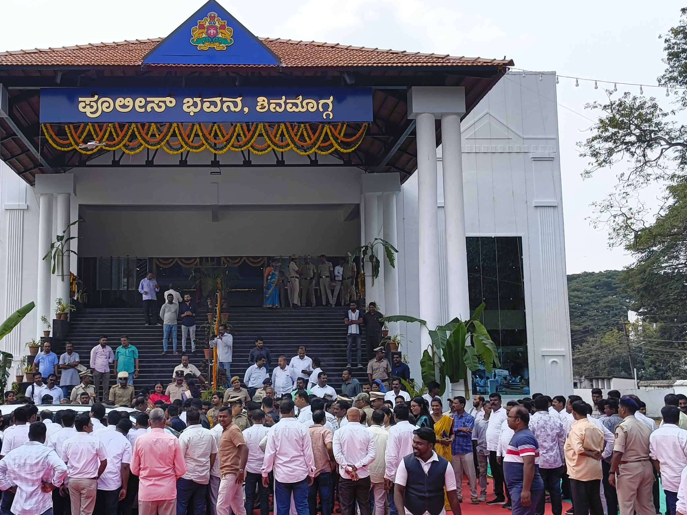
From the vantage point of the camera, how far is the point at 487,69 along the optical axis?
16.8 metres

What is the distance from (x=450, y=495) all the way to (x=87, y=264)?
71.0 ft

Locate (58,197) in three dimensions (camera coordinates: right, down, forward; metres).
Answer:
(-7.33, -1.54, 22.32)

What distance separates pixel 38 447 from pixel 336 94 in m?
10.6

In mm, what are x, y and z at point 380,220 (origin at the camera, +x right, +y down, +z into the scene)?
(912, -926, 22795)

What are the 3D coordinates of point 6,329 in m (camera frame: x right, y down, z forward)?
(-5.90, 1.27, 15.07)

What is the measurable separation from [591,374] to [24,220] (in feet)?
132

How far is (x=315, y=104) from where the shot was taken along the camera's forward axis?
1664cm

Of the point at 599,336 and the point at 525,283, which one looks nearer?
the point at 525,283

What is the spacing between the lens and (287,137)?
17940mm

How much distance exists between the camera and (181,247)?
2927cm

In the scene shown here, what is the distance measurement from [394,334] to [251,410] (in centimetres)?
1334

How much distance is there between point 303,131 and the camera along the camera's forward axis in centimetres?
1851

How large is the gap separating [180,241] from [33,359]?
1140 cm

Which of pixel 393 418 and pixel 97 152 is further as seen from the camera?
pixel 97 152

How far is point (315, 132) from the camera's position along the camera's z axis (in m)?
18.3

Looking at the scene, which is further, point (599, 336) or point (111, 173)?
point (599, 336)

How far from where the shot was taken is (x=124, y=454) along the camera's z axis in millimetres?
8589

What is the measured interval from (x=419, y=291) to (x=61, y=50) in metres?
8.57

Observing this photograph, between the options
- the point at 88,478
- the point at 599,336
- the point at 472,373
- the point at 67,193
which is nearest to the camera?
the point at 88,478

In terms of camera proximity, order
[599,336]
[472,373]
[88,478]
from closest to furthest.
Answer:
1. [88,478]
2. [472,373]
3. [599,336]

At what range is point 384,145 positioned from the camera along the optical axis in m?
21.5

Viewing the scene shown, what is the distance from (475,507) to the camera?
11541 millimetres
